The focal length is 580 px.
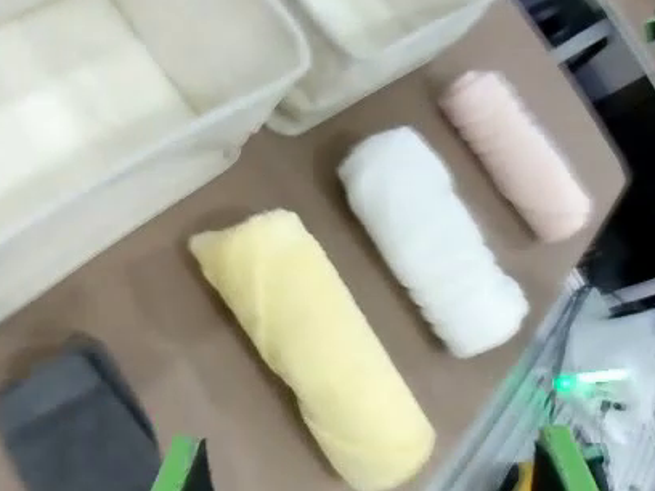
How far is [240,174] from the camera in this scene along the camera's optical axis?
470 millimetres

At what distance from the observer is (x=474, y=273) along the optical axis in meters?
0.476

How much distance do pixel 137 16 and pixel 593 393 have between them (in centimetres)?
80.3

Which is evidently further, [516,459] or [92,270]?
[516,459]

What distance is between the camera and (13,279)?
0.303 metres

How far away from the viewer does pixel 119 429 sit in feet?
0.958

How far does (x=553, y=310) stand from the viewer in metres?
0.878

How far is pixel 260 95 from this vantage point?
0.339 m

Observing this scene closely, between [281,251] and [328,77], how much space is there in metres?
0.151

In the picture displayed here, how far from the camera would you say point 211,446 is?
15.09 inches

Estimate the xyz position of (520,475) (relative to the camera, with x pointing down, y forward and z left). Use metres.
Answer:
(0.299, 0.689, -0.251)

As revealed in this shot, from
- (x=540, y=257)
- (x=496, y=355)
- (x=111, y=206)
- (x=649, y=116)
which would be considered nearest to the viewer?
(x=111, y=206)

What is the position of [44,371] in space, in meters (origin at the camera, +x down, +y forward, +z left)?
(0.063, 0.274, 0.148)

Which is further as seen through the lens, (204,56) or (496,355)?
(496,355)

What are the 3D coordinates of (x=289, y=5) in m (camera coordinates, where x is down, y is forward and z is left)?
(-0.181, 0.414, 0.030)

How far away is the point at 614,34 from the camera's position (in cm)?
173.8

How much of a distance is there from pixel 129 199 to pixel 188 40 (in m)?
0.152

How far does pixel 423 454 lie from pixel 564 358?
1.828 feet

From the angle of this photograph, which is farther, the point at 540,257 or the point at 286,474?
the point at 540,257

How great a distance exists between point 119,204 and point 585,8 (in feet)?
6.959

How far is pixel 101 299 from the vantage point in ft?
1.237

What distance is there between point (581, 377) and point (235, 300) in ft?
2.133

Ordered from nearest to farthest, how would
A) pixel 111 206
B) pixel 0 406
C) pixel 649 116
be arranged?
pixel 0 406 < pixel 111 206 < pixel 649 116
